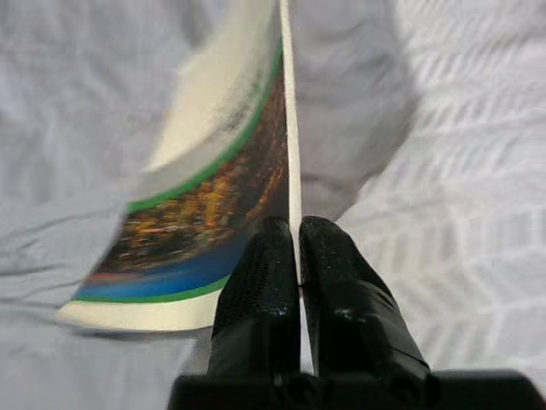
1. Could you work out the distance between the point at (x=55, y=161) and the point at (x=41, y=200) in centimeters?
4.5
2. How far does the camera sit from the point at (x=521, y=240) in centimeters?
25.3
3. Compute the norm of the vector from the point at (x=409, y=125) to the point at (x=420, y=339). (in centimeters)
18.4
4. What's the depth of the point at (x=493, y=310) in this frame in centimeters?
23.1
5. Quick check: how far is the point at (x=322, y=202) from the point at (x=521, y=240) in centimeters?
15.1
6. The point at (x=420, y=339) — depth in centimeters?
22.7
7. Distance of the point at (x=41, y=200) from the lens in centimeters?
27.5
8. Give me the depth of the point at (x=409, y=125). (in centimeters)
31.2
